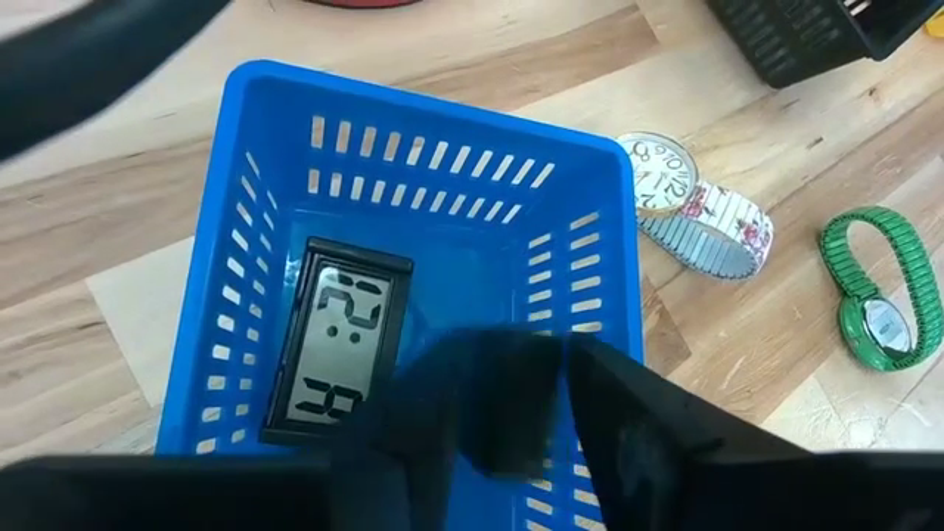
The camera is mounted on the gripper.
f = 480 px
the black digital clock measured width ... 32 mm
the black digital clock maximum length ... 55 mm
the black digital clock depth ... 141 mm
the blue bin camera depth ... 152 mm
